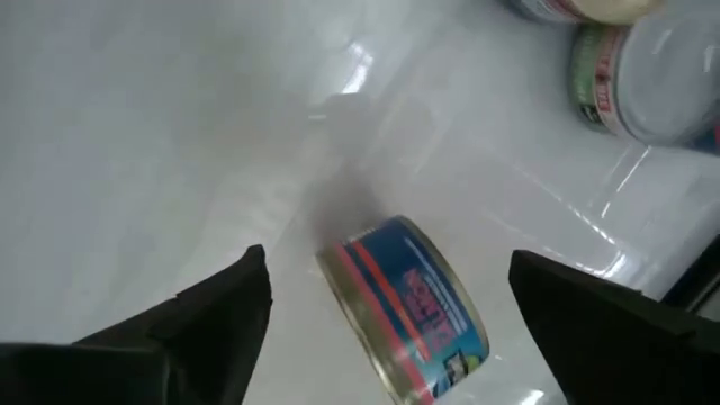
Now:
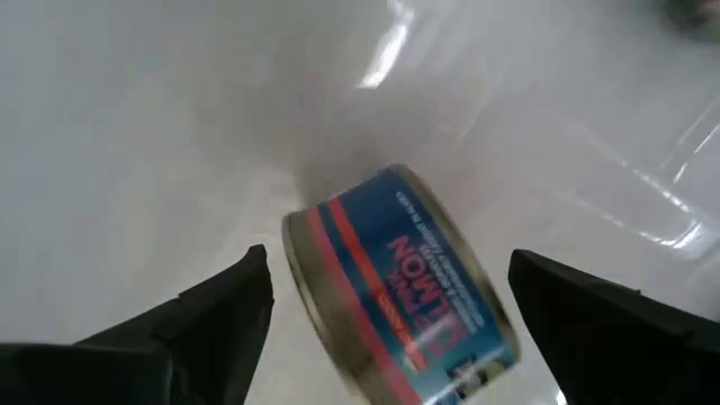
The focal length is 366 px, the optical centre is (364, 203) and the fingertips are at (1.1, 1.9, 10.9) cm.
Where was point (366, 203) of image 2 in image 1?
[383, 245]
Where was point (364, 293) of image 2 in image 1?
[387, 308]
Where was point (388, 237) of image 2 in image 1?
[402, 270]
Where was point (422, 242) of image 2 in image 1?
[426, 273]
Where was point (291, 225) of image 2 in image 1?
[327, 260]
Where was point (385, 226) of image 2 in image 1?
[399, 262]
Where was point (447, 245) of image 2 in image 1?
[442, 275]
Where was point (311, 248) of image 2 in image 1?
[346, 276]
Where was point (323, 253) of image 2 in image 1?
[356, 280]
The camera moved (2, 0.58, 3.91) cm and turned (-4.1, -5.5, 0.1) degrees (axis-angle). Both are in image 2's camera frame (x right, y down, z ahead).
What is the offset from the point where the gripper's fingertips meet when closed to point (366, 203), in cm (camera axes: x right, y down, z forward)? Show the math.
In image 1: (383, 245)
Lens distortion: small
Without the rotation = (383, 245) rotated by (4.1, 5.5, -0.1) degrees = (418, 219)
Disparity in x = 418 - 366 = 52 px
Pixels from centre = 418 - 364 = 54 px
Depth = (focal length * move right - pixels from centre * move ahead) / disparity = (366 * 2 - 54 * 3.91) / 52 = (732 - 211.14) / 52 = 520.86 / 52 = 10.0 cm
Right of the camera = (x - centre x) * depth / focal length = (366 - 364) * 10.0 / 366 = 0.1 cm
Down from the camera = (y - centre y) * depth / focal length = (203 - 203) * 10.0 / 366 = 0.0 cm
Offset = (right, down, depth) - fingertips = (0.1, 0.0, 10.0) - (1.1, 1.9, 10.9) = (-1.0, -1.9, -0.9) cm
Would the fingertips close on that exact spot? no
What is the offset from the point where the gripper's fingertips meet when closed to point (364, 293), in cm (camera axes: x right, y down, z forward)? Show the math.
In image 1: (387, 308)
Lens distortion: small
Without the rotation = (387, 308) rotated by (4.1, 5.5, -0.1) degrees = (422, 281)
Disparity in x = 422 - 364 = 58 px
Pixels from centre = 422 - 364 = 58 px
Depth = (focal length * move right - pixels from centre * move ahead) / disparity = (366 * 2 - 58 * 3.91) / 58 = (732 - 226.78) / 58 = 505.22 / 58 = 8.7 cm
Right of the camera = (x - centre x) * depth / focal length = (364 - 364) * 8.7 / 366 = 0.0 cm
Down from the camera = (y - centre y) * depth / focal length = (293 - 203) * 8.7 / 366 = 2.1 cm
Offset = (right, down, depth) - fingertips = (0.0, 2.1, 8.7) - (1.1, 1.9, 10.9) = (-1.1, 0.2, -2.2) cm
Would the fingertips close on that exact spot? yes
